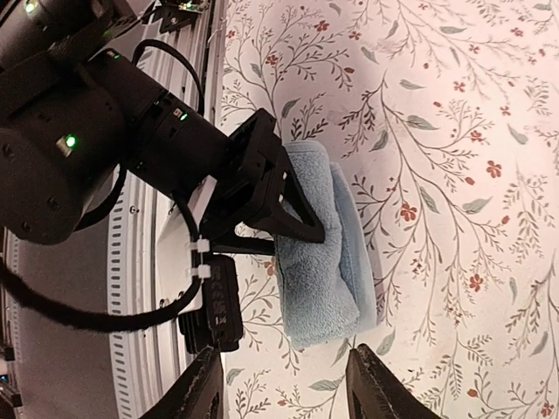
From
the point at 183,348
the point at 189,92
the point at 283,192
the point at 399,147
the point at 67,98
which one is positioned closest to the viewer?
the point at 67,98

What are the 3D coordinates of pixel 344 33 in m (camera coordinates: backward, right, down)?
(-0.305, 0.075, -0.205)

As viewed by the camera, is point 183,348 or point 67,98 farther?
point 183,348

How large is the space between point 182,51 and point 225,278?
1.237 ft

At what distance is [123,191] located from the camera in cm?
35.5

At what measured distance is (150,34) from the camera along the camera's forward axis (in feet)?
1.401

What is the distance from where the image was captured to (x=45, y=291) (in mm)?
385

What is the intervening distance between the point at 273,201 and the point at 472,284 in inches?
7.30

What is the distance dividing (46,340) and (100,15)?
520mm

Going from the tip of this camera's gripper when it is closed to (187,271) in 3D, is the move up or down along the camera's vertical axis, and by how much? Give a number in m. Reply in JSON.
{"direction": "up", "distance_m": 0.022}

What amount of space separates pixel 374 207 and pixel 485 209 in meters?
0.104

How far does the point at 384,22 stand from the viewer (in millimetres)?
292

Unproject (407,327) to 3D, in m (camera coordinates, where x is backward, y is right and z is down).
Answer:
(-0.224, 0.108, 0.102)

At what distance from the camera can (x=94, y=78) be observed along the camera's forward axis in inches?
5.06

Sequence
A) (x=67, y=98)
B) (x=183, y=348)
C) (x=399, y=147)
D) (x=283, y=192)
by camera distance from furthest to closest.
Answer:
(x=183, y=348)
(x=399, y=147)
(x=283, y=192)
(x=67, y=98)

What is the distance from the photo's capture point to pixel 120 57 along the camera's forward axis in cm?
14.1

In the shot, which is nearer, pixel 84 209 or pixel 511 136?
pixel 84 209

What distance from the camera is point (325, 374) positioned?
23.6 centimetres

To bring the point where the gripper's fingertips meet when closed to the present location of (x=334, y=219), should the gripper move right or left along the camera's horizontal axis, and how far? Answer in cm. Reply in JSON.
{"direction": "right", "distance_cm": 4.2}

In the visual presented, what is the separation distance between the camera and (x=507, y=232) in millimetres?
211

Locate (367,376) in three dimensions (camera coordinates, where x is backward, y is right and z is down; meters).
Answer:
(-0.074, 0.025, 0.049)

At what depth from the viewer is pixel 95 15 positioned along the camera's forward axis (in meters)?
0.109

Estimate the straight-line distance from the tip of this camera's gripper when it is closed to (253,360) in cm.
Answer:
19.2

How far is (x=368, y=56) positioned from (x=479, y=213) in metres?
0.200

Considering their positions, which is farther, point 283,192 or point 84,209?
point 283,192

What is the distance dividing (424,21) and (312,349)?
0.377 meters

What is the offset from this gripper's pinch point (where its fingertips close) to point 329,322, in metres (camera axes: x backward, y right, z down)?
(-0.104, 0.033, 0.029)
